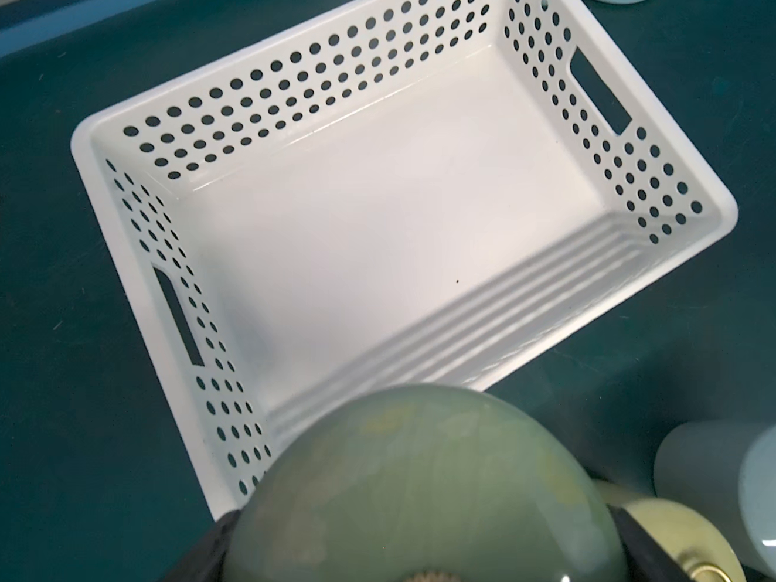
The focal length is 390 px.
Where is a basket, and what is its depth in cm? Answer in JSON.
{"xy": [381, 201], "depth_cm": 31.7}
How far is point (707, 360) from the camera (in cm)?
30.0
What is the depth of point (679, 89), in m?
0.355
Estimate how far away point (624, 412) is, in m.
0.290
